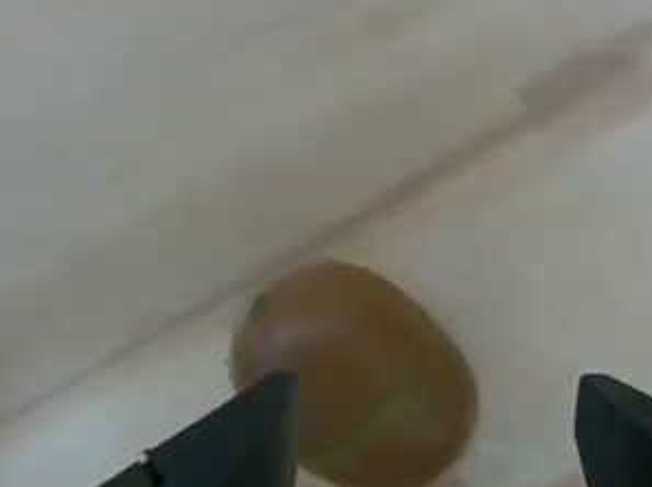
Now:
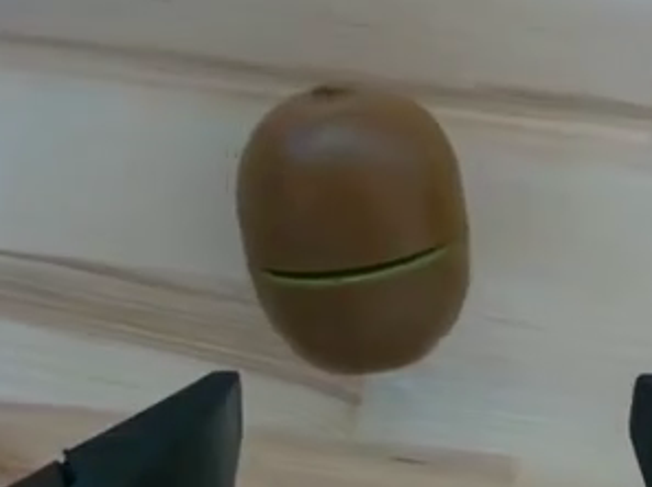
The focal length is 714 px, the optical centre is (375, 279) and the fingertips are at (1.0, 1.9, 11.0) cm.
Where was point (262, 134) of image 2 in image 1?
[238, 357]
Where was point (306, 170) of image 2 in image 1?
[281, 366]
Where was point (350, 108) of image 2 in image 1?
[281, 307]
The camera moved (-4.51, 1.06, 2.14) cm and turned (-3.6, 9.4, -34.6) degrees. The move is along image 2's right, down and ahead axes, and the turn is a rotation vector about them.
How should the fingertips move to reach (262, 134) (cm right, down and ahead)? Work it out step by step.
In image 1: (238, 357)
Lens distortion: small
Without the rotation = (238, 357) rotated by (3.6, -9.4, 34.6) degrees = (111, 186)
Shift in x = 111 - 262 = -151 px
Pixels from centre = 111 - 375 = -264 px
Depth = (focal length * move right - pixels from centre * move ahead) / shift = (714 * (-4.51) - (-264) * 2.14) / (-151) = (-3220.14 - (-564.96)) / (-151) = -2655.18 / (-151) = 17.6 cm
Right of the camera = (x - centre x) * depth / focal length = (262 - 375) * 17.6 / 714 = -2.8 cm
Down from the camera = (y - centre y) * depth / focal length = (134 - 279) * 17.6 / 714 = -3.6 cm
From the fingertips = (right, down, depth) - fingertips = (-2.8, -3.6, 17.6) - (1.0, 1.9, 11.0) = (-3.8, -5.5, 6.6) cm
Between the fingers? no
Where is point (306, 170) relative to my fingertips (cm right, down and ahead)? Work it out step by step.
In image 1: (281, 366)
Lens distortion: small
Without the rotation = (281, 366) rotated by (3.6, -9.4, 34.6) degrees = (144, 220)
Shift in x = 144 - 306 = -162 px
Pixels from centre = 144 - 375 = -231 px
Depth = (focal length * move right - pixels from centre * move ahead) / shift = (714 * (-4.51) - (-231) * 2.14) / (-162) = (-3220.14 - (-494.34)) / (-162) = -2725.8 / (-162) = 16.8 cm
Right of the camera = (x - centre x) * depth / focal length = (306 - 375) * 16.8 / 714 = -1.6 cm
Down from the camera = (y - centre y) * depth / focal length = (170 - 279) * 16.8 / 714 = -2.6 cm
From the fingertips = (right, down, depth) - fingertips = (-1.6, -2.6, 16.8) - (1.0, 1.9, 11.0) = (-2.6, -4.5, 5.8) cm
Between the fingers? no
